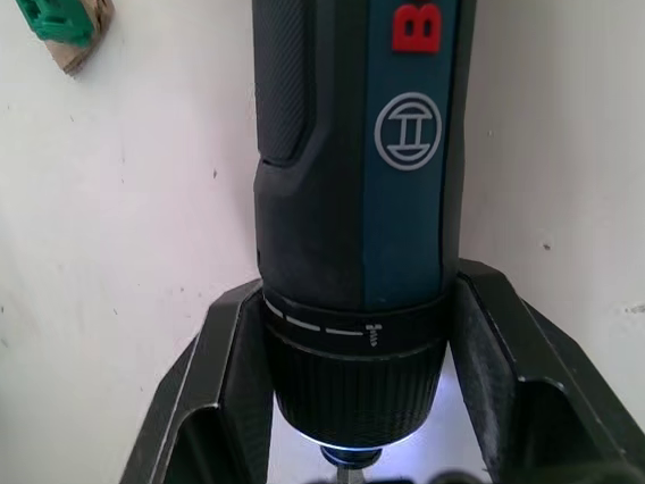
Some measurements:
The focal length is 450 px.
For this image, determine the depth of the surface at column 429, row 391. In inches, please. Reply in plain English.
Looks like 3.6 inches.
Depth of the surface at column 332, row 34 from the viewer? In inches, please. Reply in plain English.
Roughly 2.5 inches.
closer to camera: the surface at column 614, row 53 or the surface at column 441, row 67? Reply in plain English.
I'd say the surface at column 441, row 67.
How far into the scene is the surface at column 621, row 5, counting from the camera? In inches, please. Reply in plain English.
The camera is 3.3 inches from the surface at column 621, row 5.
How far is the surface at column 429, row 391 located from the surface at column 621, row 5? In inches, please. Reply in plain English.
Close to 3.3 inches.
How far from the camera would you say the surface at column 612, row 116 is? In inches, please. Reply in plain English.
I'd estimate 3.5 inches.
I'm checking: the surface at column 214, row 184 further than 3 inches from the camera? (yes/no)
Yes
